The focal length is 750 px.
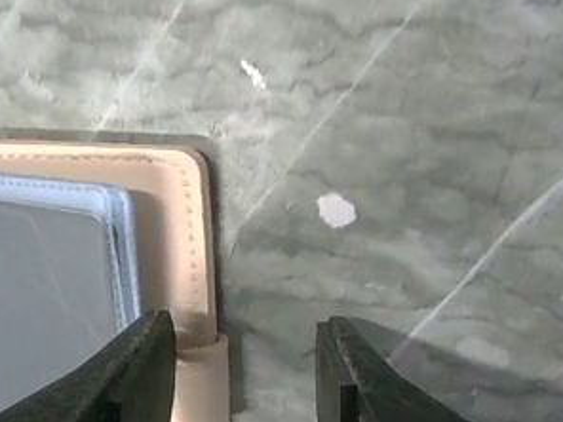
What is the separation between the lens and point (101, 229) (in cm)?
15.3

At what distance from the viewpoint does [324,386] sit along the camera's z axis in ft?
0.450

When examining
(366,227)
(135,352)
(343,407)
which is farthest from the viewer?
(366,227)

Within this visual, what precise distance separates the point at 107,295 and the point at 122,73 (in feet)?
0.152

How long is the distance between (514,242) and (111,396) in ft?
0.252

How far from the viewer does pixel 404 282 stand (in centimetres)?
14.5

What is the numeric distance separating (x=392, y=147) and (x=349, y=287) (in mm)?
30

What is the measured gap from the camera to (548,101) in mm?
128

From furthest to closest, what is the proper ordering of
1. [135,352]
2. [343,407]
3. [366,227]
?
[366,227]
[135,352]
[343,407]

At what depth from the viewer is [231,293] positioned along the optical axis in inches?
6.18

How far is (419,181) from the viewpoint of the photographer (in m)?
0.138

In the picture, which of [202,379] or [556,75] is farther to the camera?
[202,379]

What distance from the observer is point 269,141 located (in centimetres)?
14.4

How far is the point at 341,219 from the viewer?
5.70 inches

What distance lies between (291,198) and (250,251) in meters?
0.015

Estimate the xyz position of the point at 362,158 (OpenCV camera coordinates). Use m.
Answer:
(0.015, -0.010, 0.140)

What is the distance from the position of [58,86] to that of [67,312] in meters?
0.048

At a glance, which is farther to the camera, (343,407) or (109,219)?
(109,219)

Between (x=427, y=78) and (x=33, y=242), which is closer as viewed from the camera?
(x=427, y=78)

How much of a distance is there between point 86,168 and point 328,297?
56mm

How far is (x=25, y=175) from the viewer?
0.157m

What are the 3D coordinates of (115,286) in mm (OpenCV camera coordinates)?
(-35, 16, 156)

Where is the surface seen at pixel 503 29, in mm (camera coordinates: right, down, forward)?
(37, -30, 126)
